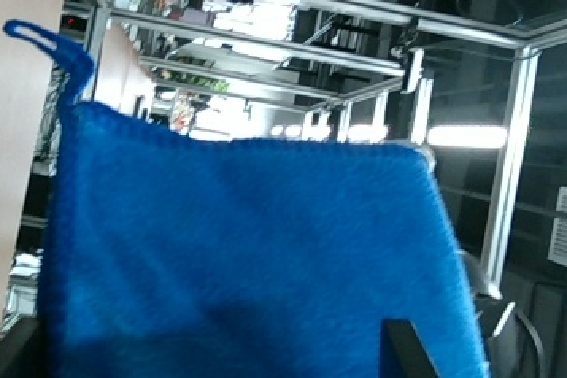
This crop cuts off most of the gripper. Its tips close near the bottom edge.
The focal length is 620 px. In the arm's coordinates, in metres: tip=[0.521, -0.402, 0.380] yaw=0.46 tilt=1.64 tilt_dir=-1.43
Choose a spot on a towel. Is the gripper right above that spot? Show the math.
Towel: at (223, 278)
Going straight down, the gripper lands at: (215, 360)
Gap right in the image ≈ 0.023 m
Gap up in the image ≈ -0.006 m (as if seen from straight overhead; perspective puts the point's pixel above the landing spot)
Image right, in the arm's axes = (cos(yaw), sin(yaw)) = (cos(0.46), sin(0.46)) = (0.896, 0.444)
Image up, in the arm's axes = (-sin(yaw), cos(yaw)) = (-0.444, 0.896)
Move = gap right × image right + gap up × image up = 0.023 × (0.896, 0.444) + (-0.006) × (-0.444, 0.896) = (0.023, 0.005) m
Target = tip + move = (0.521, -0.402) + (0.023, 0.005) = (0.544, -0.397) m
Length of the move = √(0.023² + 0.005²) = 0.024 m
Lined up (within 0.02 m)? 0.024 ≥ 0.02, so no
